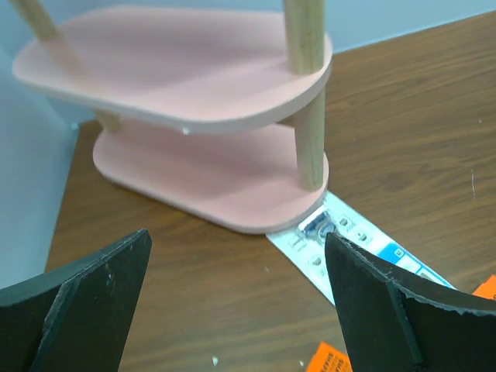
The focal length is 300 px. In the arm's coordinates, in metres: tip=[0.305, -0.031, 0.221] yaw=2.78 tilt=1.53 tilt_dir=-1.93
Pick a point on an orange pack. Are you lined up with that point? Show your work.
Orange pack: pixel (328, 359)
Where the gripper would land if lowered straight down: (283, 338)
Error right in the picture ~ 0.040 m
Error up in the picture ~ -0.024 m
Picture right, in the arm's axes = (cos(yaw), sin(yaw)) = (cos(2.78), sin(2.78)) = (-0.935, 0.354)
Picture up, in the arm's axes = (-sin(yaw), cos(yaw)) = (-0.354, -0.935)
Move = error right * picture right + error up * picture up = 0.040 * (-0.935, 0.354) + (-0.024) * (-0.354, -0.935) = (-0.029, 0.037) m
New position = tip + move = (0.305, -0.031) + (-0.029, 0.037) = (0.276, 0.006) m
Distance to move = sqrt((-0.029)**2 + 0.037**2) = 0.047 m
Lined up (within 0.02 m)? 0.047 >= 0.02, so no
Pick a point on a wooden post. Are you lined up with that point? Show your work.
Wooden post: pixel (47, 31)
Where the gripper would land if lowered straight down: (283, 338)
Error right in the picture ~ -0.253 m
Error up in the picture ~ 0.323 m
Picture right, in the arm's axes = (cos(yaw), sin(yaw)) = (cos(2.78), sin(2.78)) = (-0.935, 0.354)
Picture up, in the arm's axes = (-sin(yaw), cos(yaw)) = (-0.354, -0.935)
Move = error right * picture right + error up * picture up = -0.253 * (-0.935, 0.354) + 0.323 * (-0.354, -0.935) = (0.122, -0.392) m
New position = tip + move = (0.305, -0.031) + (0.122, -0.392) = (0.427, -0.423) m
Distance to move = sqrt(0.122**2 + (-0.392)**2) = 0.411 m
Lined up (within 0.02 m)? 0.411 >= 0.02, so no
